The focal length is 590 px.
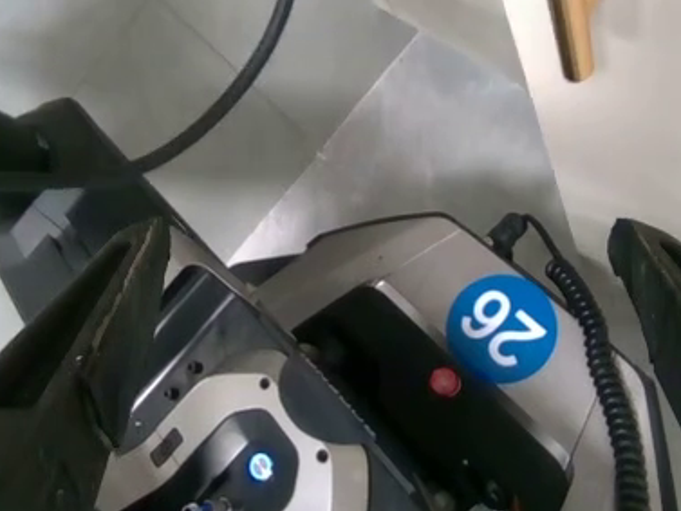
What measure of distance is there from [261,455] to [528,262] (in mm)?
329

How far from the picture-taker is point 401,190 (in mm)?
878

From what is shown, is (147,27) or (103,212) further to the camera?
(147,27)

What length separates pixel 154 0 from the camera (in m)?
0.635

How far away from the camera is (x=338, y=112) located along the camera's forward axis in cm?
93.1

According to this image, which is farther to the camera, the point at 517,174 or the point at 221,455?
the point at 517,174

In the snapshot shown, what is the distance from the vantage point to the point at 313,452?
349mm

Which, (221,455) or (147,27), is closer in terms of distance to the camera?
(221,455)

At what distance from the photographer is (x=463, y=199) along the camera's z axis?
831 mm

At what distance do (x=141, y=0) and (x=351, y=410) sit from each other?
504 millimetres

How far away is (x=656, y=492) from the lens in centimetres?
43.8

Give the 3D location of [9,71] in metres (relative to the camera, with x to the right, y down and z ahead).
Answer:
(-0.330, -0.184, 0.584)

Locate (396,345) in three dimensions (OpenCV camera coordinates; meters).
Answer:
(0.053, 0.086, 0.564)

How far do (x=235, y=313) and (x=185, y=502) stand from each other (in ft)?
0.410

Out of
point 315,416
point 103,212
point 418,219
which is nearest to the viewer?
point 315,416

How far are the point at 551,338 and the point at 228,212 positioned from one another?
1.851ft

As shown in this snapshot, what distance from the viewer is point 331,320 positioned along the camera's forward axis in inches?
23.86

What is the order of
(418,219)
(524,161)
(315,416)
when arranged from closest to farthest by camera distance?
1. (315,416)
2. (418,219)
3. (524,161)

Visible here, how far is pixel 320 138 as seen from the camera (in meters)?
0.940

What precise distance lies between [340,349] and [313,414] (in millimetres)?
248

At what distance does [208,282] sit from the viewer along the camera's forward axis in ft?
1.355

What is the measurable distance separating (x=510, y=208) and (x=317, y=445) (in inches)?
21.25

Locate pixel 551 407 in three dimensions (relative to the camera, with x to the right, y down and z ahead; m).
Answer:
(0.175, 0.126, 0.487)
